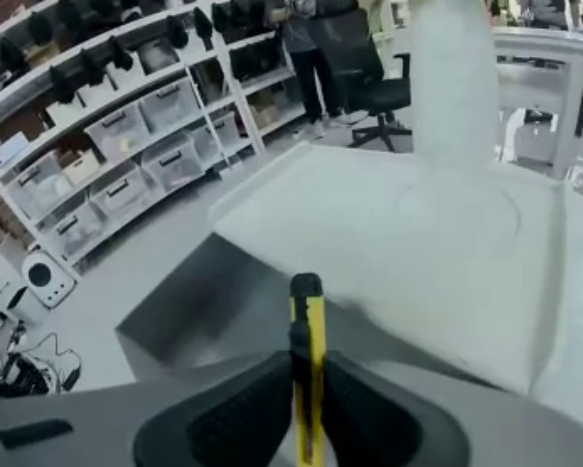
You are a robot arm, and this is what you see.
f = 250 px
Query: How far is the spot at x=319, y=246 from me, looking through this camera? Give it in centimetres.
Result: Around 15.6 cm
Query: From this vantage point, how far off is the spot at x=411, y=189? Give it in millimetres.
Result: Around 165 mm
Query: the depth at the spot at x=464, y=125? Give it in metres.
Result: Around 0.148 m
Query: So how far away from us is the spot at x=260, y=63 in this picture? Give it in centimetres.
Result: Around 207.4 cm
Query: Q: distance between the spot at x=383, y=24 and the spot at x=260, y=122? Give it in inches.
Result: Around 126.6 in
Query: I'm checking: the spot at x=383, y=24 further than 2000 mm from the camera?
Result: Yep
